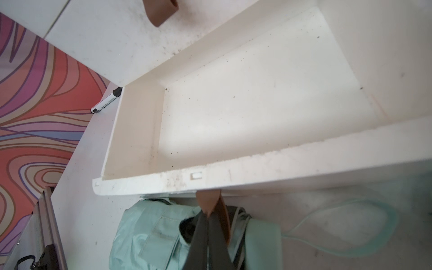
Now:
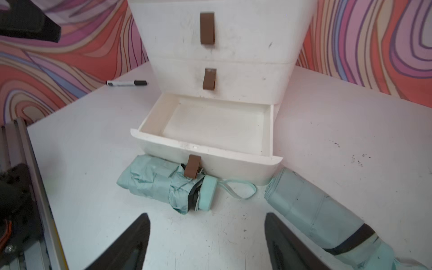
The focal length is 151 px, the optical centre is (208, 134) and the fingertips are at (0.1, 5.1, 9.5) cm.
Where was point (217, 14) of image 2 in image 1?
out of view
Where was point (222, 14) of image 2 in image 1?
out of view
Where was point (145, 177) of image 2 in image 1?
[133, 265]
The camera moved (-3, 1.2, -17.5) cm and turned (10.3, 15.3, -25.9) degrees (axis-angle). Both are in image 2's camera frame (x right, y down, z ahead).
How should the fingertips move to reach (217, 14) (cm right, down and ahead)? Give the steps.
In image 1: out of view, so can't triangulate
Depth by eye ≈ 22.1 cm
Right of the camera ≈ 1.3 cm
Down from the camera ≈ -16.4 cm
Offset = (right, down, depth) - fingertips = (1.3, -16.4, 22.1) - (0.1, 5.1, 9.5) = (1.2, -21.5, 12.6) cm
If I closed now, would that point be between the fingertips? no
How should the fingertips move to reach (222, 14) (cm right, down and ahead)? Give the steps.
In image 1: out of view, so can't triangulate
Depth by eye ≈ 22.0 cm
Right of the camera ≈ 2.0 cm
Down from the camera ≈ -16.3 cm
Offset = (right, down, depth) - fingertips = (2.0, -16.3, 22.0) - (0.1, 5.1, 9.5) = (1.9, -21.4, 12.5) cm
If I closed now, would that point be between the fingertips? no
